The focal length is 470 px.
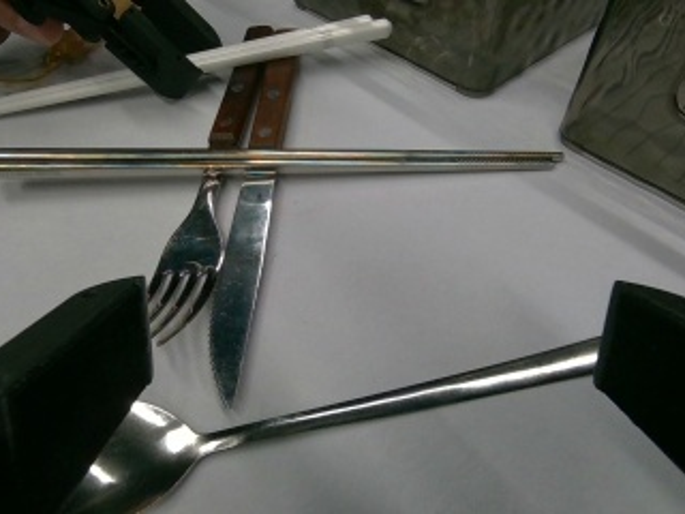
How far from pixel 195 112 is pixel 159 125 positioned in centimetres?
1.9

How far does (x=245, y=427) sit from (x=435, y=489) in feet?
0.179

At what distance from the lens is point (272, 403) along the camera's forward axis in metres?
0.137

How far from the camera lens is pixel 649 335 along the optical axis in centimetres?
7.3

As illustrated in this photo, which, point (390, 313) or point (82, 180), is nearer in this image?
point (390, 313)

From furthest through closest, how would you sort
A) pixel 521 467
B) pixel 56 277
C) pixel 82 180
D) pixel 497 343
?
pixel 82 180, pixel 56 277, pixel 497 343, pixel 521 467

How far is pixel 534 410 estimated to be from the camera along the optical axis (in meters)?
0.134

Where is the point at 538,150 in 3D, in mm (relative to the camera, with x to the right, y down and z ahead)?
(83, -45, 201)

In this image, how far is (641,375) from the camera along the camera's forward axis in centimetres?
7.6

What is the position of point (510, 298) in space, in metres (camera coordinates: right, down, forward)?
(0.056, 0.014, 0.157)

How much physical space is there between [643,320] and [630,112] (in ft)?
0.434

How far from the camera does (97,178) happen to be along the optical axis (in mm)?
200

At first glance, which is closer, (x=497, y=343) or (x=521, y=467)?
(x=521, y=467)

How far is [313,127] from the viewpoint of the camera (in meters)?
0.215

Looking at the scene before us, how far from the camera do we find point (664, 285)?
6.22 inches

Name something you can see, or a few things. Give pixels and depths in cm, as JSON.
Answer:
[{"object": "knife", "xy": [240, 266], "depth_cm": 16.4}, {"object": "spoon", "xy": [332, 412], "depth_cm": 13.5}]

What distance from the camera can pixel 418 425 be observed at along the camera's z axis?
0.433 ft

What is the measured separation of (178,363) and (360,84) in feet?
0.530
